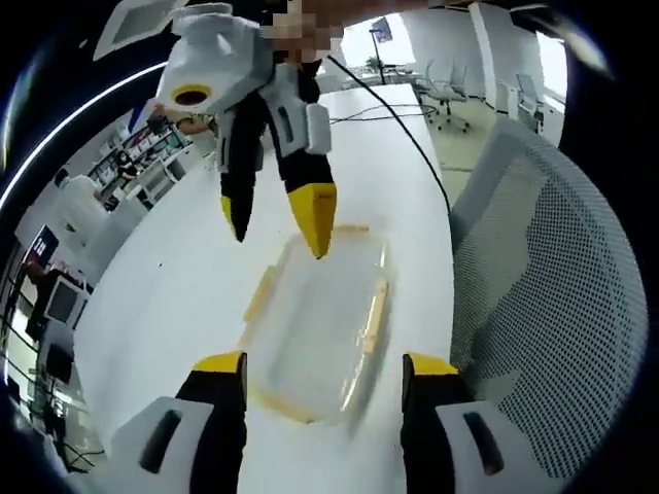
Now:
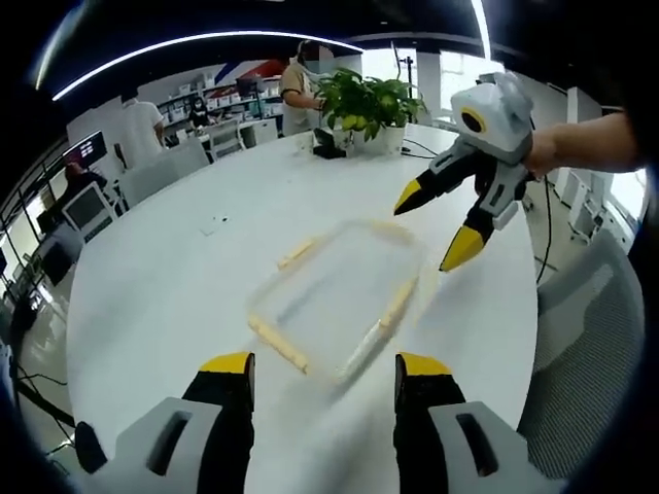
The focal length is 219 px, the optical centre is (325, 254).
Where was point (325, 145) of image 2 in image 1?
hidden
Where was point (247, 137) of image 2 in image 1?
[176, 170]
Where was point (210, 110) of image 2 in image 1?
[135, 159]
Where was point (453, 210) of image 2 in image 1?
[343, 170]
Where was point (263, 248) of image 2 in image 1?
[188, 277]
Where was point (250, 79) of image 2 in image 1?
[159, 115]
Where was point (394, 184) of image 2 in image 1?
hidden
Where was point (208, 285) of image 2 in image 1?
[160, 322]
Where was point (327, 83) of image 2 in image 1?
hidden
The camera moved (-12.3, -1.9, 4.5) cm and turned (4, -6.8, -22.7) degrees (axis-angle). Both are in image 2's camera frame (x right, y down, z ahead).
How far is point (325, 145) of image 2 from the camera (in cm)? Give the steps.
In image 1: hidden, so can't triangulate
Depth by eye ≈ 79.7 cm
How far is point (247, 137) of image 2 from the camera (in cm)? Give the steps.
In image 1: (176, 170)
Lens distortion: too large to triangulate
Depth by eye ≈ 285.5 cm
